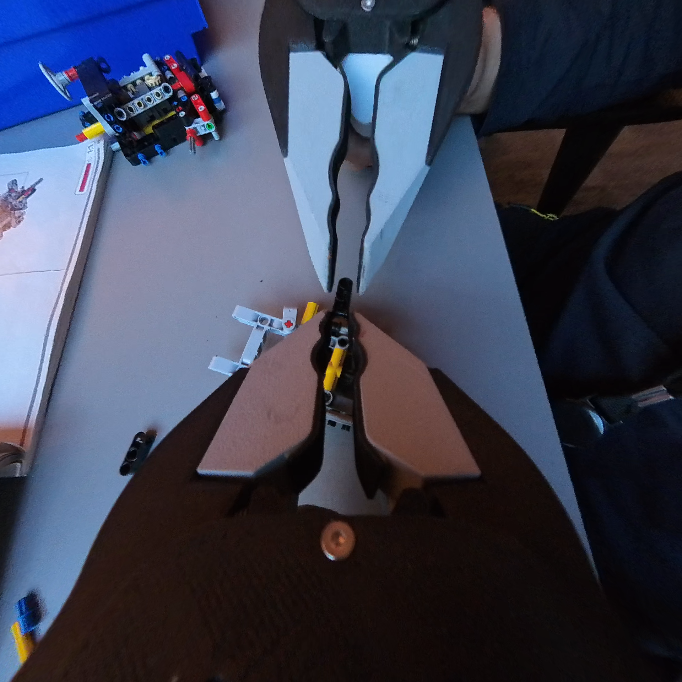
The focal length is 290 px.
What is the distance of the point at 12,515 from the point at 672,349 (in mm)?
371

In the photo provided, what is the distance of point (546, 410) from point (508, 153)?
1.317m

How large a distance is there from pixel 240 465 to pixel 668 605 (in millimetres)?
268

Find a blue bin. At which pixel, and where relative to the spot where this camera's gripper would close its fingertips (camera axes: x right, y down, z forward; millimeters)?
(92, 44), offset (-213, -240, 94)

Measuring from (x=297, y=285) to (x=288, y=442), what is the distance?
14.5 centimetres

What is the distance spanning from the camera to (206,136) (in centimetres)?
25.3

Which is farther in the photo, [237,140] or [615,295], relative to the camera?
[237,140]

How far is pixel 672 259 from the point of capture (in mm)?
156

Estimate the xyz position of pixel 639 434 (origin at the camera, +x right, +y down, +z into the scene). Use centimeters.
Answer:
(16.0, 5.0, 15.3)

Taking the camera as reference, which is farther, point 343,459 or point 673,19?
point 673,19

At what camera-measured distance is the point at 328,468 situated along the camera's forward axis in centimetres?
16.1

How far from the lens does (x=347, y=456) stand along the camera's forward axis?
16.2cm

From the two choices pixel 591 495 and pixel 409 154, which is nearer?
pixel 409 154

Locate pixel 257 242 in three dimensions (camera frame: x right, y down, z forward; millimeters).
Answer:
(-62, -73, 213)

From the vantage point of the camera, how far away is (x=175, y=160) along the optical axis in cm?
24.7

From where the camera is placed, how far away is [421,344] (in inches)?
7.07

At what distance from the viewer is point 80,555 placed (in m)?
0.156

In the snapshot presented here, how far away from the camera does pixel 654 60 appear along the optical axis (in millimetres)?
210

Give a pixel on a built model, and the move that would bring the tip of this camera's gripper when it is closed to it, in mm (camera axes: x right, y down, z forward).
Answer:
(147, 111), offset (-159, -174, 83)
